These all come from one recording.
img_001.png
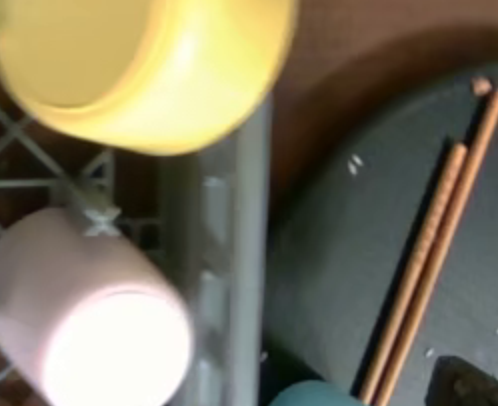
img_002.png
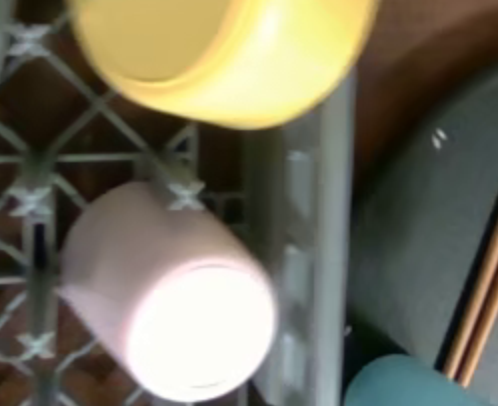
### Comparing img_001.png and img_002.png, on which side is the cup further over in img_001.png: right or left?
Left.

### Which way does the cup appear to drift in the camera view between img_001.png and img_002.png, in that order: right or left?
Right.

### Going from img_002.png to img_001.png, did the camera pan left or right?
Right.

